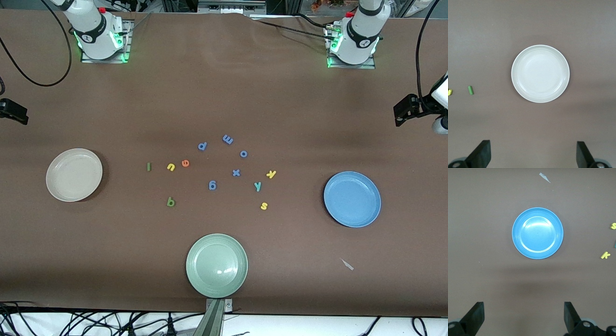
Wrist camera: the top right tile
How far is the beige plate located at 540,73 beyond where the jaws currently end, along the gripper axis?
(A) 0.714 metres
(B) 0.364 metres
B
